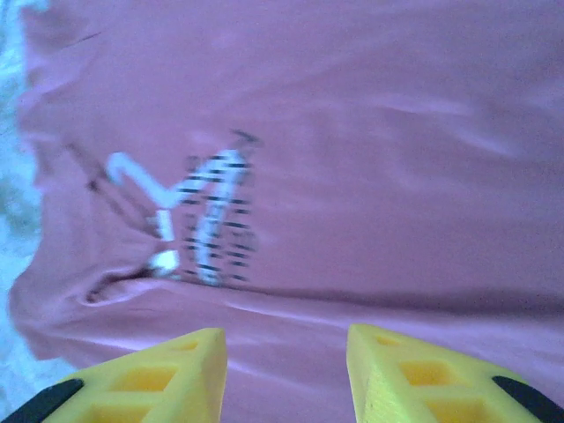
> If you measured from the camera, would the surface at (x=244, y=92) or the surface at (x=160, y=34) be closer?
the surface at (x=244, y=92)
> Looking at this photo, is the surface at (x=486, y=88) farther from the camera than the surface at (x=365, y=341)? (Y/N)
Y
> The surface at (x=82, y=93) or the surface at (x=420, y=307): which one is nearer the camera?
the surface at (x=420, y=307)
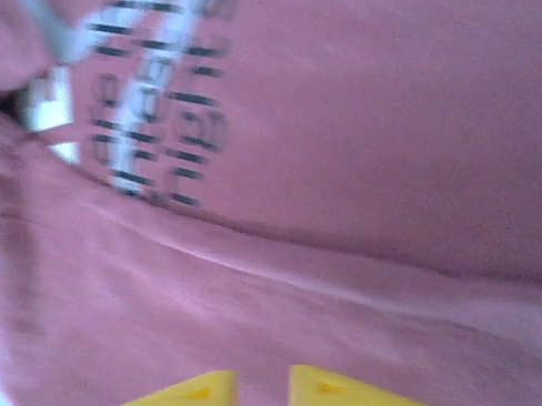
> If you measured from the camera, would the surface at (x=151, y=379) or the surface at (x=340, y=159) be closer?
the surface at (x=340, y=159)
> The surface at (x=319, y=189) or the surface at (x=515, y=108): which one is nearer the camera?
the surface at (x=515, y=108)
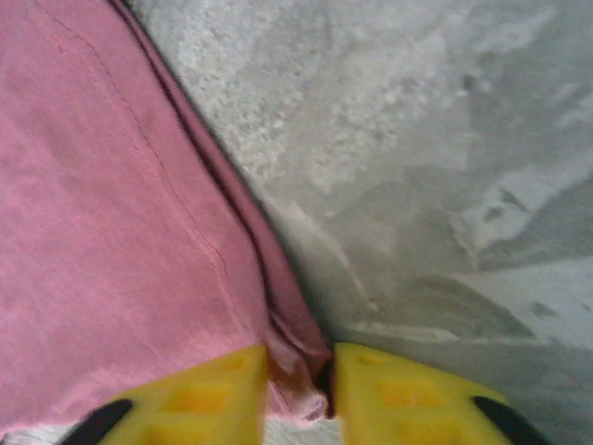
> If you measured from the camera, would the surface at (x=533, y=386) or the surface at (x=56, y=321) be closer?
the surface at (x=533, y=386)
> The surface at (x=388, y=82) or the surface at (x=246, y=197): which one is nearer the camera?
the surface at (x=388, y=82)
